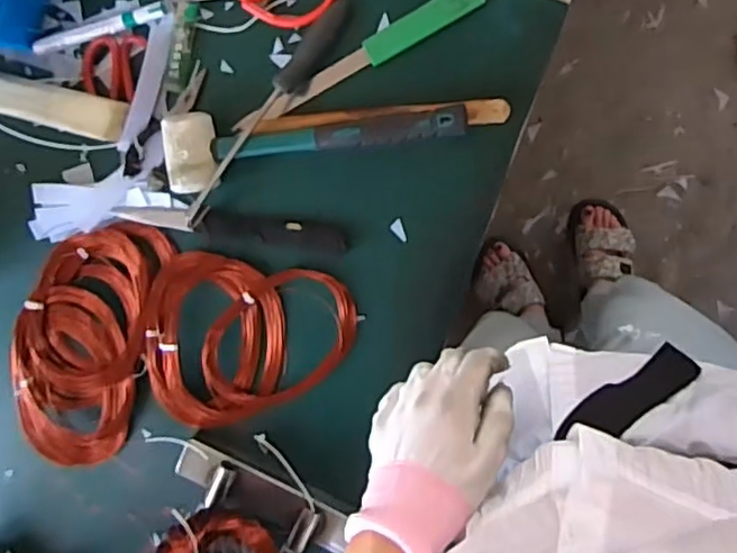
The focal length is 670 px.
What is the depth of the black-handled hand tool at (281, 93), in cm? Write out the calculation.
Edge pixels: (345, 0), (192, 226)
Physical size parallel to the image plane ≈ 26.0 cm
Size in pixels = √((345 − 192)² + (226 − 0)²) = 273 px
Depth = focal length × physical size ÷ size in pixels = 670 × 26.0 ÷ 273 = 63.8 cm
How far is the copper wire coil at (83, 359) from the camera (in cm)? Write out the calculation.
Edge pixels: (121, 223), (60, 467)
Physical size parallel to the image plane ≈ 25.4 cm
Size in pixels = √((121 − 60)² + (467 − 223)²) = 252 px
Depth = focal length × physical size ÷ size in pixels = 670 × 25.4 ÷ 252 = 67.5 cm
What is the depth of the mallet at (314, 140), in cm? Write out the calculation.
Edge pixels: (175, 157), (466, 130)
Physical size parallel to the image plane ≈ 27.4 cm
Size in pixels = √((466 − 175)² + (157 − 130)²) = 292 px
Depth = focal length × physical size ÷ size in pixels = 670 × 27.4 ÷ 292 = 62.9 cm
